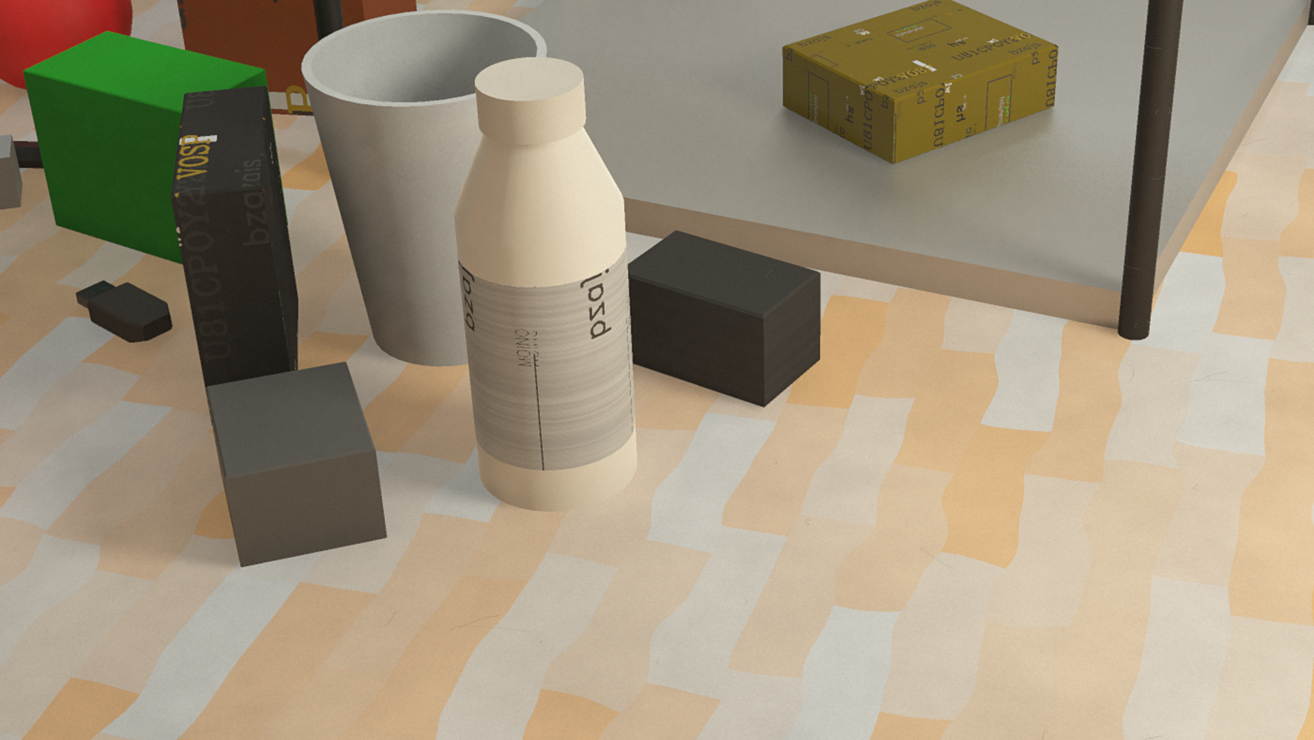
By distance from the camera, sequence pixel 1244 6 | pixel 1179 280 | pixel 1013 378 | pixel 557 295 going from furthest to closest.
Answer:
pixel 1244 6 → pixel 1179 280 → pixel 1013 378 → pixel 557 295

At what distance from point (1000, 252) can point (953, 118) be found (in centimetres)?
8.8

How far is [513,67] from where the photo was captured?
57.1cm

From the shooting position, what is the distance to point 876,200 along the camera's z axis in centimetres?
74.5

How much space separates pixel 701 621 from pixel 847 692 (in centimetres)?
4.9

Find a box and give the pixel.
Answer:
[235, 236]

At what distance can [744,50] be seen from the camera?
34.18 inches

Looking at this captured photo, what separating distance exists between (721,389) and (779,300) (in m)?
0.037

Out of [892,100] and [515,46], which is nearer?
[515,46]

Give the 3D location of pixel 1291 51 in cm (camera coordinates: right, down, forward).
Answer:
(27.3, -13.7, 87.9)

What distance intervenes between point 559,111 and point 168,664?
184 millimetres

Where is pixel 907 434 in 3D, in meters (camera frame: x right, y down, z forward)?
(0.078, 0.020, 0.640)

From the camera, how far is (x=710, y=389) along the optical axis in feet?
2.180

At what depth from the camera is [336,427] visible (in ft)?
1.954

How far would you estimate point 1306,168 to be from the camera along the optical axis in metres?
0.786

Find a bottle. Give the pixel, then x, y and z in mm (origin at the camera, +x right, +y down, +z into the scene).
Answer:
(544, 295), at (-31, -21, 572)

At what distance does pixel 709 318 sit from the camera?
2.135 ft

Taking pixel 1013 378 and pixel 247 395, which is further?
pixel 1013 378

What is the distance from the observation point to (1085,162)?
2.509 ft
